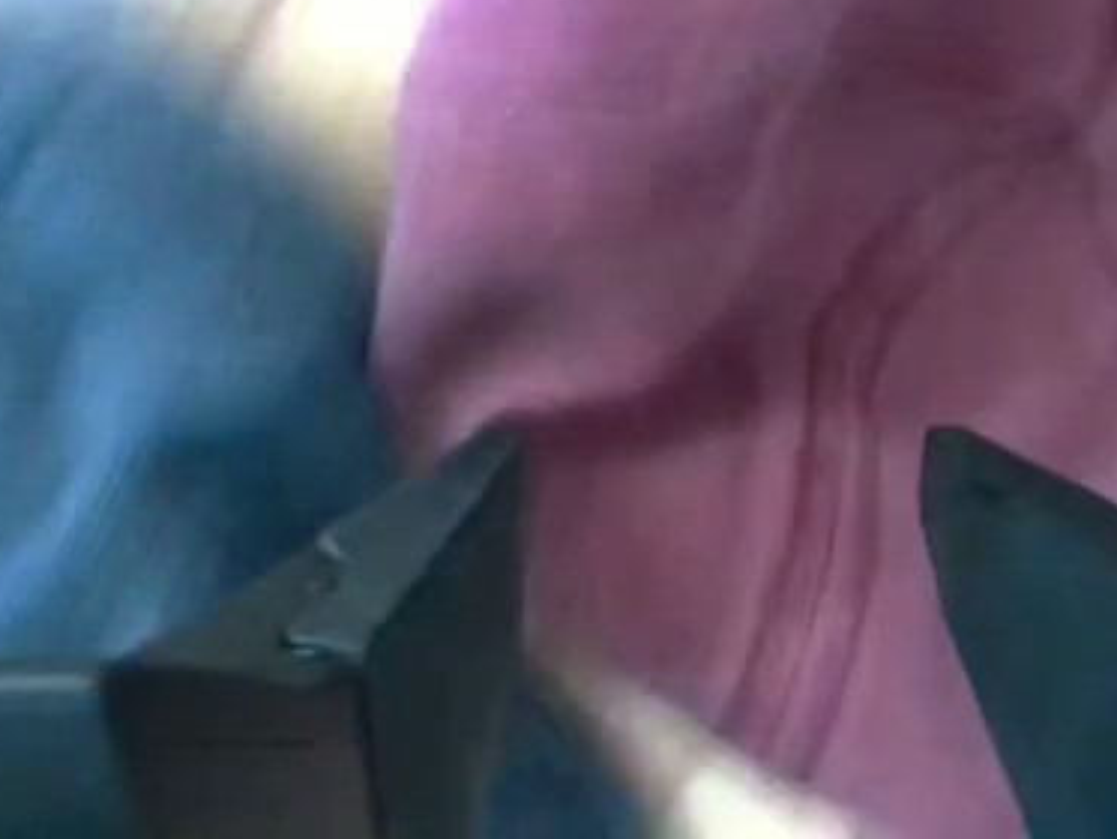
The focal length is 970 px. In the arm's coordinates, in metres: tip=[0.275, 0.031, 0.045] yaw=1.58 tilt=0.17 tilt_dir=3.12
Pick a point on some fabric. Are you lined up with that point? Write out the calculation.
Fabric: at (1004, 100)
Where the gripper would land: (738, 447)
Error right in the picture ≈ 0.036 m
Error up in the picture ≈ 0.043 m
Picture right, in the arm's axes = (cos(yaw), sin(yaw)) = (cos(1.58), sin(1.58)) = (-0.009, 1.000)
Picture up, in the arm's axes = (-sin(yaw), cos(yaw)) = (-1.000, -0.009)
Move = error right × picture right + error up × picture up = 0.036 × (-0.009, 1.000) + 0.043 × (-1.000, -0.009) = (-0.043, 0.036) m
New position = tip + move = (0.275, 0.031) + (-0.043, 0.036) = (0.232, 0.067) m
Length of the move = √((-0.043)² + 0.036²) = 0.056 m
Lined up (within 0.02 m)? 0.056 ≥ 0.02, so no
